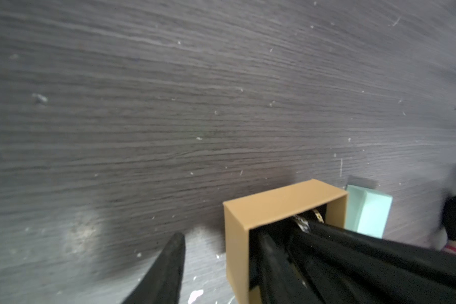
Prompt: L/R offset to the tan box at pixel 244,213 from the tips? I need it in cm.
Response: Right 1.3 centimetres.

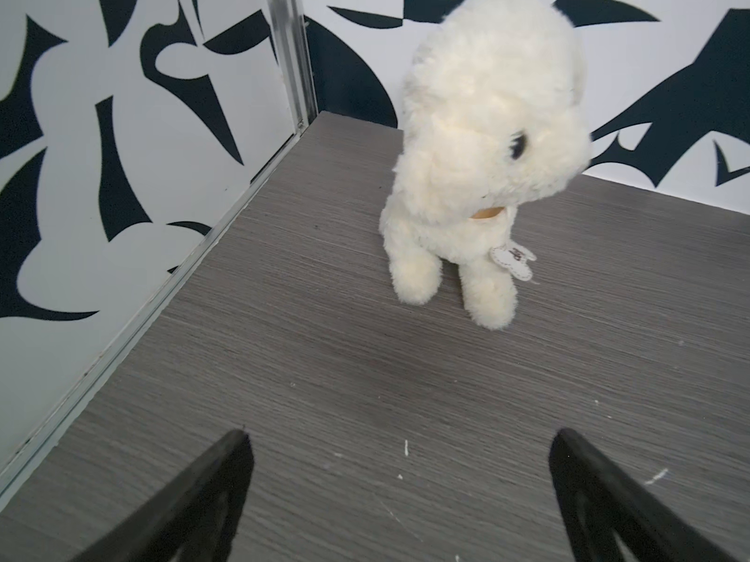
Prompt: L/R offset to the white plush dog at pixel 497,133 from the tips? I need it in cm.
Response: Right 5.1 centimetres.

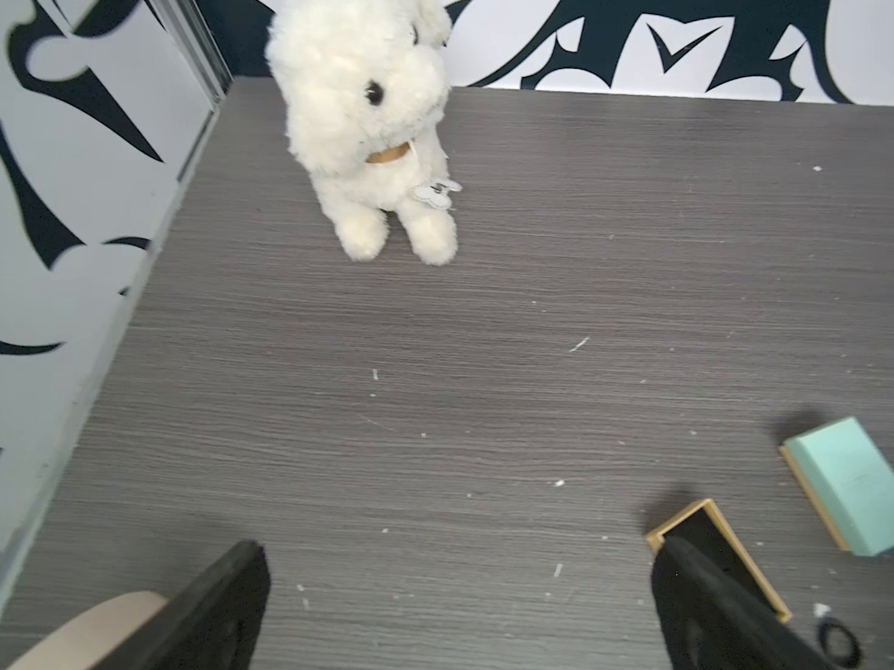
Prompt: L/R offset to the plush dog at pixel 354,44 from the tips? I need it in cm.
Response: Left 5.9 centimetres.

